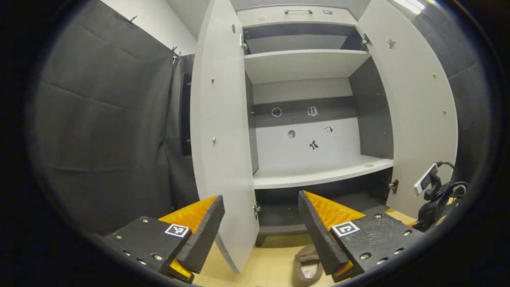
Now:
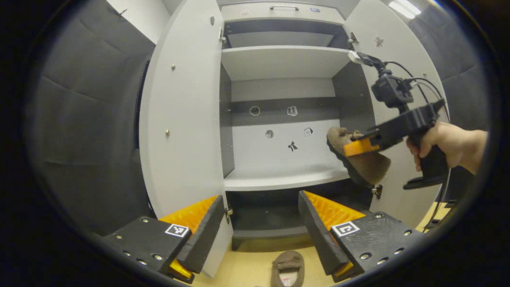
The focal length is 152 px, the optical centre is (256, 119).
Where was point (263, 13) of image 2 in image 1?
[279, 18]
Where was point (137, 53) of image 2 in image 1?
[154, 59]
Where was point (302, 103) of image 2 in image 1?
[321, 103]
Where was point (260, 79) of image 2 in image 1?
[280, 82]
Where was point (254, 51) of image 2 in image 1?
[275, 56]
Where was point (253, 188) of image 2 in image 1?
[280, 185]
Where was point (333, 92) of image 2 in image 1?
[350, 91]
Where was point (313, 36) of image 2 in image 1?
[328, 38]
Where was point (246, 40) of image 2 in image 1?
[264, 45]
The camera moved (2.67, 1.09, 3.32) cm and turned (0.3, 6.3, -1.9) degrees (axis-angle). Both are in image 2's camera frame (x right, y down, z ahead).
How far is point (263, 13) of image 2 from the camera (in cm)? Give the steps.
Same point in image 1: (279, 18)
Lens distortion: too large to triangulate
Depth ≈ 48.8 cm
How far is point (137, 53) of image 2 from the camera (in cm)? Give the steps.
Same point in image 1: (154, 59)
Lens distortion: too large to triangulate
Depth ≈ 84.3 cm
